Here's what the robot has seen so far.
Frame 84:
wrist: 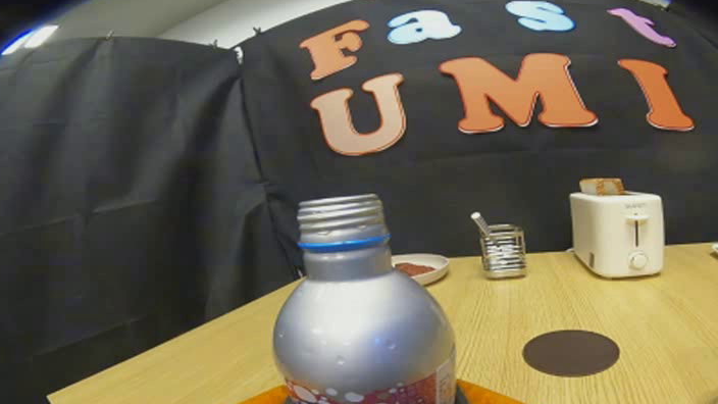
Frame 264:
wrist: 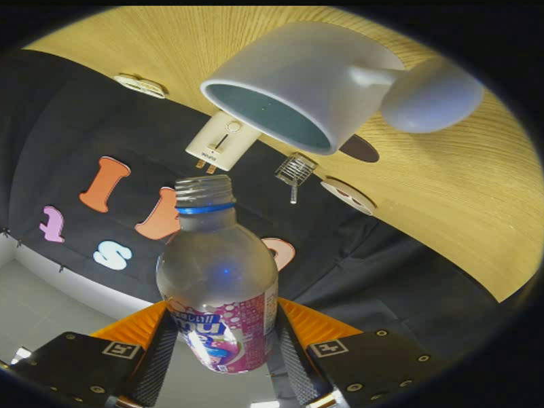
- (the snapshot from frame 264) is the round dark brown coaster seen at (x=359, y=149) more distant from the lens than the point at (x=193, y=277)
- Yep
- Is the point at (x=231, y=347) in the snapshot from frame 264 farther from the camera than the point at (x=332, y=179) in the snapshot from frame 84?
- Nope
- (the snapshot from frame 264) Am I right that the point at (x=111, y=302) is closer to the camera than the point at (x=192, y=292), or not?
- Nope
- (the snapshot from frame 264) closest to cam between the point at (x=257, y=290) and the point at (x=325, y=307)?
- The point at (x=257, y=290)
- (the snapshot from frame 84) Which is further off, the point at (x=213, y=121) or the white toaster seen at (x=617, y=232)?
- The point at (x=213, y=121)
